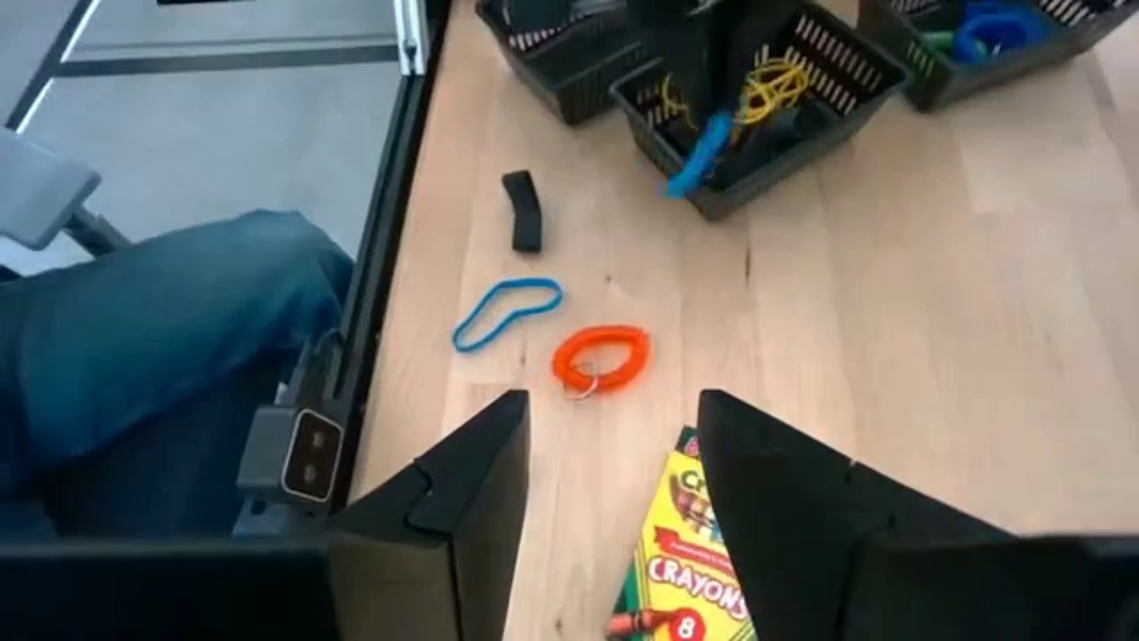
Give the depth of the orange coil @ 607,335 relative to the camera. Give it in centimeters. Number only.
35.2
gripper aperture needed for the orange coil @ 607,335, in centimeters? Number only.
5.5
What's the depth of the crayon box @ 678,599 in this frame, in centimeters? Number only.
28.1
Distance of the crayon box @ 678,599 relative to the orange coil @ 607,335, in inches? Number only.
5.8
